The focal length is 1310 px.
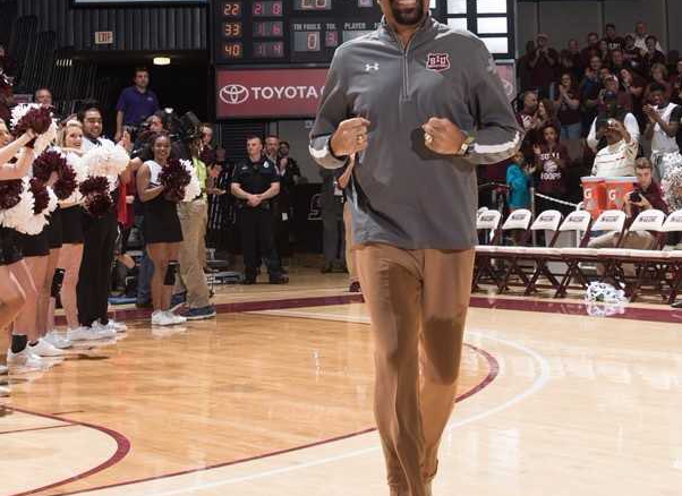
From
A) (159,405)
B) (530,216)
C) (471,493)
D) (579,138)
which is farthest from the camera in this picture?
(579,138)

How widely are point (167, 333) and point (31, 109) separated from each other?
3.62 m

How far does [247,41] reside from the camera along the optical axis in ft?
61.3

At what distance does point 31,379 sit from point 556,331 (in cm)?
423

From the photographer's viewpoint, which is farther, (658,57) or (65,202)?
(658,57)

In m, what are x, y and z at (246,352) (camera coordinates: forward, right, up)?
(9.66, -0.69, -0.76)

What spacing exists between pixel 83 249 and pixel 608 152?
263 inches

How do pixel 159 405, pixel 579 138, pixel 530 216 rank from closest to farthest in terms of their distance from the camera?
1. pixel 159 405
2. pixel 530 216
3. pixel 579 138

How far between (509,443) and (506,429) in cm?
34

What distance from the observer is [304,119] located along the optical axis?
19425mm

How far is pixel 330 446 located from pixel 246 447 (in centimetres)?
38

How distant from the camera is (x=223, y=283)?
17.2m

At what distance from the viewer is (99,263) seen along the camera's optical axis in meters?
10.4

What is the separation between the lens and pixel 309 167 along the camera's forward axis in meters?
23.3

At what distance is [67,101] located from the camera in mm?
19092

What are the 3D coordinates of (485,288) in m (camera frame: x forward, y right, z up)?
(14.98, 1.66, -0.46)

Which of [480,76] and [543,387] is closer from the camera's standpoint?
[480,76]

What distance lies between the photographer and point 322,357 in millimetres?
9279

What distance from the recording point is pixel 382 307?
161 inches

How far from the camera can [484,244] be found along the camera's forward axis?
16.1m

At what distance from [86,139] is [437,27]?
6.46 metres

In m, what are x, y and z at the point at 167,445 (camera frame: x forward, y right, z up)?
(6.13, -0.80, -0.91)

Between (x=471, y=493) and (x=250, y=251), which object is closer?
(x=471, y=493)
